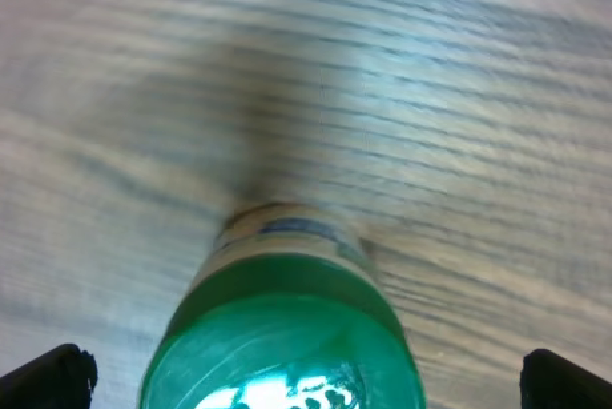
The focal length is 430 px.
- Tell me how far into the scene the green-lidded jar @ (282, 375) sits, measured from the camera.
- 87 mm
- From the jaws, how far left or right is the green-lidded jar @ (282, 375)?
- left: 6 mm
